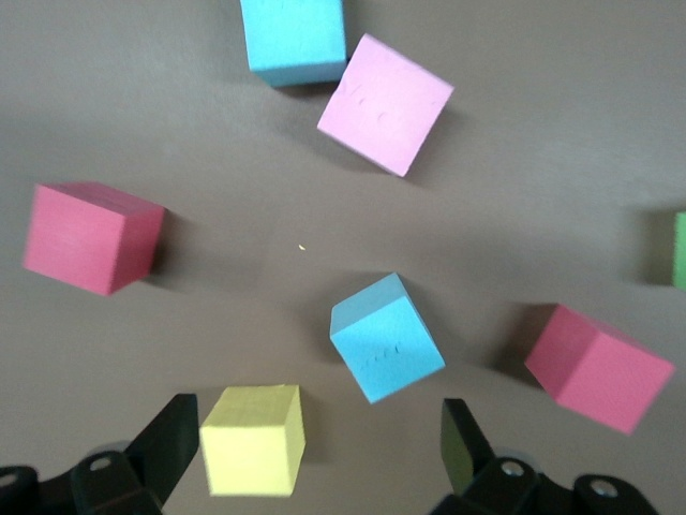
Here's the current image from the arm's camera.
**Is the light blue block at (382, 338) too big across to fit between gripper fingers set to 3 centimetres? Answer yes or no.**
Yes.

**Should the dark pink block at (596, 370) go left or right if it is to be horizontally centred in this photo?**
Left.

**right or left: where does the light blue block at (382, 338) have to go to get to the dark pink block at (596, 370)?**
Right.

